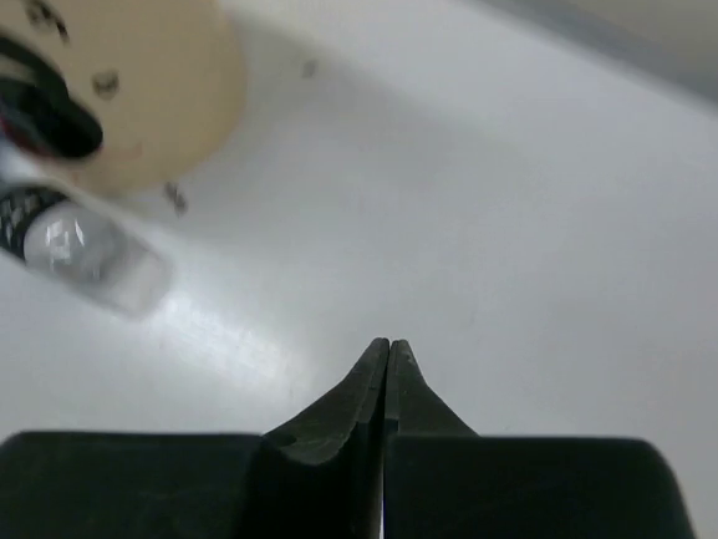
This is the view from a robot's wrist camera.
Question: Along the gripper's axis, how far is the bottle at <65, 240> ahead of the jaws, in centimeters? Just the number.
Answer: 15.0

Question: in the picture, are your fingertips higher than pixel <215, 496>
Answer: yes

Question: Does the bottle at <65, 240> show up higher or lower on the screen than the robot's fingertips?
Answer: higher

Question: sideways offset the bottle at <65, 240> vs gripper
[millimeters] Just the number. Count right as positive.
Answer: -226

